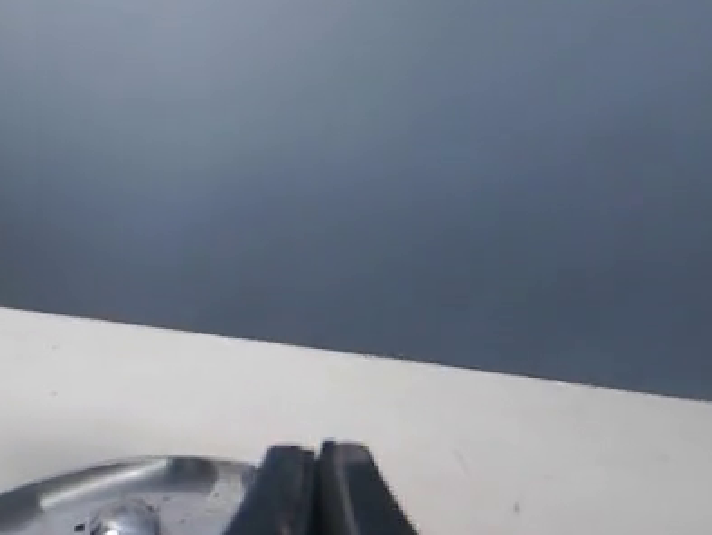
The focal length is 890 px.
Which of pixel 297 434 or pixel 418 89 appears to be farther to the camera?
pixel 418 89

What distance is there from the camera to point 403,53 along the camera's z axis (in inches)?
37.08

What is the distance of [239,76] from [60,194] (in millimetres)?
307

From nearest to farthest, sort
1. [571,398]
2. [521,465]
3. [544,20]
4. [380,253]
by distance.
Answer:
[521,465] < [571,398] < [544,20] < [380,253]

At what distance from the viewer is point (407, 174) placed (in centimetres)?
98.5

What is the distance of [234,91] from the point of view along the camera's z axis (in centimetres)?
101.2

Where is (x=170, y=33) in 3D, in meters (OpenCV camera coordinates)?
(-0.211, -0.267, 1.012)

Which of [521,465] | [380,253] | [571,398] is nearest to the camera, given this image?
[521,465]

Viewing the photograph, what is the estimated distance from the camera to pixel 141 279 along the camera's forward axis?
1.137 m

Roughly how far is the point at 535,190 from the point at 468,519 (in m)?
0.504

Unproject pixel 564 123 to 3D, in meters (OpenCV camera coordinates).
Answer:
(0.212, -0.146, 0.919)

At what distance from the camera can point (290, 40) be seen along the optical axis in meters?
0.973

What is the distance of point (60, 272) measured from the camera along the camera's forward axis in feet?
3.863

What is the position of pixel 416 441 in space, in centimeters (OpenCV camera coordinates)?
(4.0, 11.7, 59.8)

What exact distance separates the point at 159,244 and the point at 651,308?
0.584 m

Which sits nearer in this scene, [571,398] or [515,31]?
[571,398]

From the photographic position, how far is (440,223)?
993mm

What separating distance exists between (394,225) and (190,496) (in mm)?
532

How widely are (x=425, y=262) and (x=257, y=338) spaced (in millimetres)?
243

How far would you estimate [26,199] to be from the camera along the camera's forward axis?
3.799 feet

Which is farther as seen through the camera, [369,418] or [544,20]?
[544,20]

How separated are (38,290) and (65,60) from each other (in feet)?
1.053

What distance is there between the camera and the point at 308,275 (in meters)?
1.062
